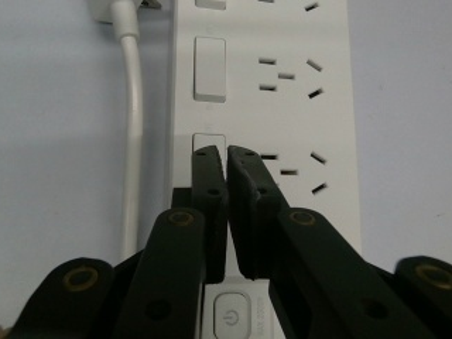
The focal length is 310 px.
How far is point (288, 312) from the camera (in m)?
0.07
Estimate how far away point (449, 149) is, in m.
0.18
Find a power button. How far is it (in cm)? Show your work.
Position in the image: (232, 304)
Opposite edges: (215, 315), (249, 315)
Size in pixels = 249 - 215 = 34 px
Actual size ≈ 1.3 cm
Distance from the camera = focal length * actual size / size in pixels = 310 * 1.3 / 34 = 11.9 cm
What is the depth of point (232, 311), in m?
0.12
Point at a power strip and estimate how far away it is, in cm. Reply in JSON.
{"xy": [260, 99], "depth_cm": 13.5}
